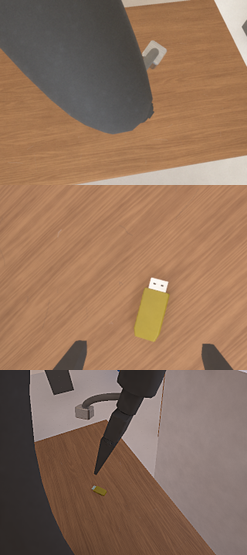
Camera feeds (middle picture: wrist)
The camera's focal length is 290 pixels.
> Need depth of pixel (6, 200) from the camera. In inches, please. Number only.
11.0
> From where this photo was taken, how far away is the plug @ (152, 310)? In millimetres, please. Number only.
227
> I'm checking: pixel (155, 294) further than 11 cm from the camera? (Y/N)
Y
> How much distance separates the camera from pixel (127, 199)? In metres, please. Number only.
0.248
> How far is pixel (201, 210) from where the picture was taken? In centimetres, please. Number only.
23.1
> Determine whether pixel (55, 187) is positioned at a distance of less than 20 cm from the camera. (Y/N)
N
